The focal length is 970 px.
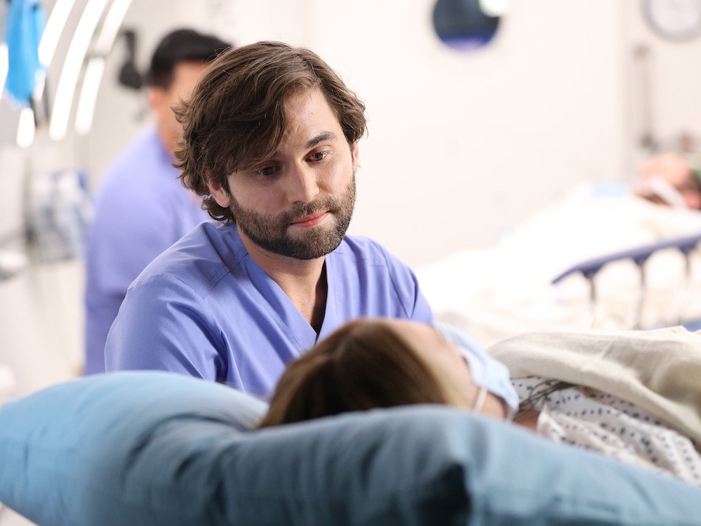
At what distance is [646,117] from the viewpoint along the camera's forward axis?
516cm

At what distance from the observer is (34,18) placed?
8.68 feet

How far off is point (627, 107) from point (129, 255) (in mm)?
3528

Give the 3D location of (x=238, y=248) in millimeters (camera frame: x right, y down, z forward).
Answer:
(-170, -22, 1467)

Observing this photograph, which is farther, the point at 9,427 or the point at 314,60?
the point at 314,60

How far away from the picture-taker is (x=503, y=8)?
512 centimetres

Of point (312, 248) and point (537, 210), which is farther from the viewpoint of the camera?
point (537, 210)

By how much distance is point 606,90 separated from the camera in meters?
5.11

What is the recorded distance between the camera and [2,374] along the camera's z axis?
2754 mm

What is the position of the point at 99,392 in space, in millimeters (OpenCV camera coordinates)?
(-253, 130, 968)

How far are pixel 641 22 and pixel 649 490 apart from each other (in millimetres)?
4753

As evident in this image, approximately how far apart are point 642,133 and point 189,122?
4153 millimetres

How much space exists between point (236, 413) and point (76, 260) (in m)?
3.09

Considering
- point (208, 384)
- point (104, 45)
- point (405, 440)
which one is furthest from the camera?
point (104, 45)

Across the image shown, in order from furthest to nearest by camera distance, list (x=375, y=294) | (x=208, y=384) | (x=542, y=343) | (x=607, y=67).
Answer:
(x=607, y=67) → (x=375, y=294) → (x=542, y=343) → (x=208, y=384)

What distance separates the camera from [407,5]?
16.8 ft

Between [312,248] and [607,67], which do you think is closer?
[312,248]

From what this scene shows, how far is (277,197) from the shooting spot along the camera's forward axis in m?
1.37

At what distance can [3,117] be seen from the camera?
3.09 m

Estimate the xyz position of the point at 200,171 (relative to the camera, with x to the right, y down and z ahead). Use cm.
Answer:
(-23, -14, 148)

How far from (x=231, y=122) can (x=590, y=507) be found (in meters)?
0.80

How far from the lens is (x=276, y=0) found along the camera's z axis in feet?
16.8

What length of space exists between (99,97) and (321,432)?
465 centimetres
